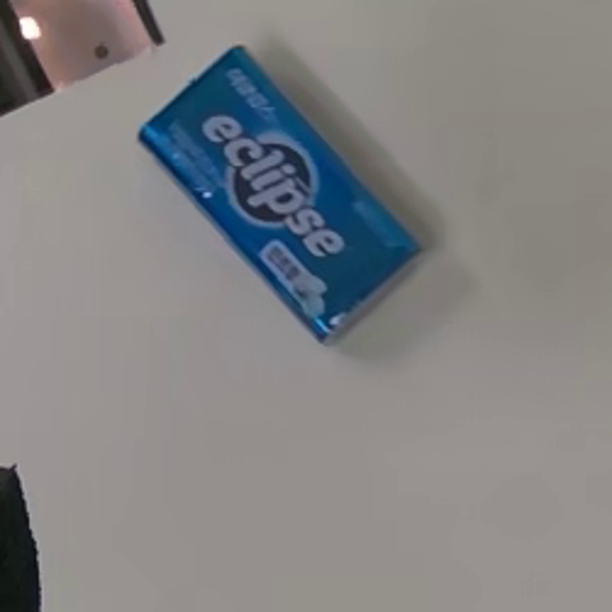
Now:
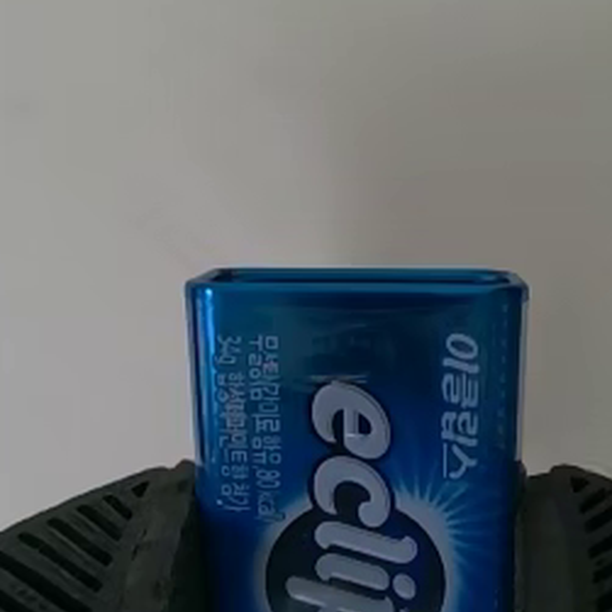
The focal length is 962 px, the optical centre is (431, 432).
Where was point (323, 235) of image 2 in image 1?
out of view
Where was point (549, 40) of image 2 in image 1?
out of view
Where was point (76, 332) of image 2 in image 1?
[485, 336]
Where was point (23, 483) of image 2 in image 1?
[416, 423]
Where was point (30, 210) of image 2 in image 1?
[482, 257]
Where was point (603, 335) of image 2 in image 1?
out of view
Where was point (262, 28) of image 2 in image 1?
out of view
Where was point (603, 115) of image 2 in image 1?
out of view
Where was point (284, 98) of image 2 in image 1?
out of view
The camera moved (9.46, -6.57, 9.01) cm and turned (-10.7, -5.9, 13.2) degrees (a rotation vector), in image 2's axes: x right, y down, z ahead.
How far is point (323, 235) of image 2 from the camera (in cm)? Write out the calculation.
Same point in image 1: out of view, so can't triangulate
Depth ≈ 16.7 cm
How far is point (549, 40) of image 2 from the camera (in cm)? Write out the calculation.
Same point in image 1: out of view, so can't triangulate
Depth ≈ 15.8 cm
